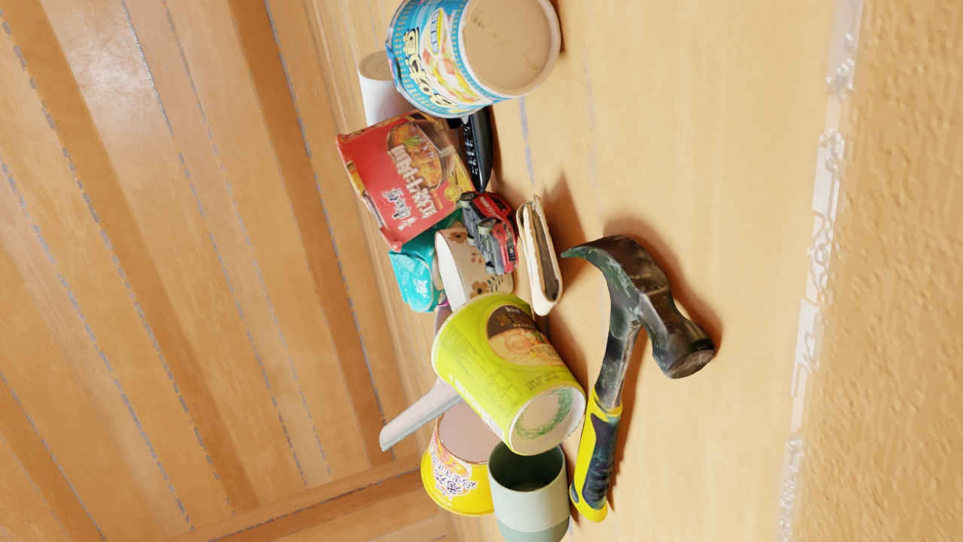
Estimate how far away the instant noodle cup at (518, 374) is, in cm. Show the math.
Edges: (454, 311), (573, 431)
Actual size ~ 15.4 cm
Apparent size = sqrt((573 - 454)**2 + (431 - 311)**2) = 169 px
Focal length ~ 690 px
Distance = focal length * actual size / apparent size = 690 * 15.4 / 169 = 62.9 cm
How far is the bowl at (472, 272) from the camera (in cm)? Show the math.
Edges: (456, 226), (478, 296)
Actual size ~ 7.8 cm
Apparent size = sqrt((478 - 456)**2 + (296 - 226)**2) = 73 px
Distance = focal length * actual size / apparent size = 690 * 7.8 / 73 = 73.7 cm
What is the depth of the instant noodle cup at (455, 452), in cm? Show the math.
Edges: (460, 402), (460, 515)
Actual size ~ 15.1 cm
Apparent size = 515 - 402 = 113 px
Distance = focal length * actual size / apparent size = 690 * 15.1 / 113 = 92.2 cm
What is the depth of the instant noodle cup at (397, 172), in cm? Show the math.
Edges: (385, 120), (430, 227)
Actual size ~ 12.3 cm
Apparent size = sqrt((430 - 385)**2 + (227 - 120)**2) = 116 px
Distance = focal length * actual size / apparent size = 690 * 12.3 / 116 = 73.2 cm
